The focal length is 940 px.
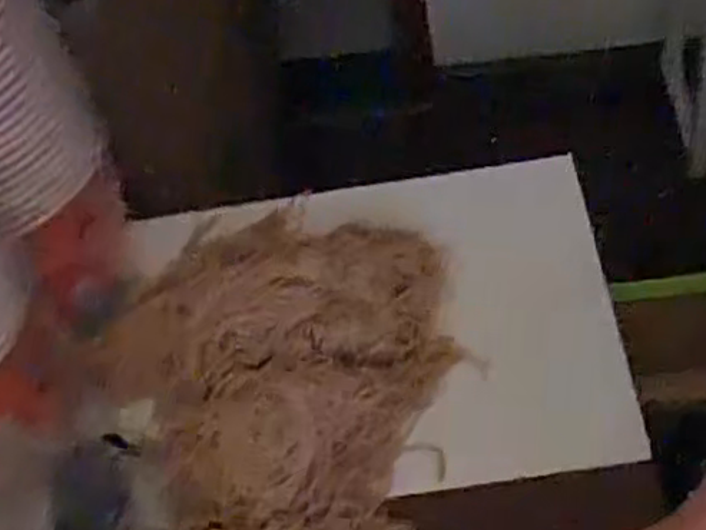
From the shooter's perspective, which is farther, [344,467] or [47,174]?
[47,174]

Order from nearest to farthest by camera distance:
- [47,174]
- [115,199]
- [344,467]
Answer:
1. [344,467]
2. [47,174]
3. [115,199]

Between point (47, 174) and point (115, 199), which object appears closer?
point (47, 174)

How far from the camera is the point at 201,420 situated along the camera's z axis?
26.78 inches

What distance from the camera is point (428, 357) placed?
0.714m

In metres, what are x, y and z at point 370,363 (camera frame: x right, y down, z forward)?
(0.014, 0.074, 0.695)

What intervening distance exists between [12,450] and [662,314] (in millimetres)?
614

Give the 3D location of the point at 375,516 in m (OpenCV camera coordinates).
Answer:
(0.016, 0.173, 0.633)

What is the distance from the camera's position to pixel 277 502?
63.4 centimetres

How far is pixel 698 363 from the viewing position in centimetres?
89.6

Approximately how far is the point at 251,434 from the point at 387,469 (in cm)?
9.8

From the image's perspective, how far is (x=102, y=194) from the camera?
2.659 ft

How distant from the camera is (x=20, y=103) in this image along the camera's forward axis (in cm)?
70.3

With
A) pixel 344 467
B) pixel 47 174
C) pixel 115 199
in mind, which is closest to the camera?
pixel 344 467

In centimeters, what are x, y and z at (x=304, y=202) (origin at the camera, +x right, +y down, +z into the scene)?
(-4.2, -5.5, 88.9)

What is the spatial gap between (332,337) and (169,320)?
12.7 centimetres

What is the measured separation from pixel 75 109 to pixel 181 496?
0.314m

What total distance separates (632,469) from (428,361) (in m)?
0.174

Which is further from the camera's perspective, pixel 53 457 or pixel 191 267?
pixel 191 267

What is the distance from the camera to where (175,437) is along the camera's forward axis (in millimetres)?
684

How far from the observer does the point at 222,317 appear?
69.7cm

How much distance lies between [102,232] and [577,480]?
43.8 centimetres

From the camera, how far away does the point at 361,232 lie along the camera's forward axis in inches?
31.22
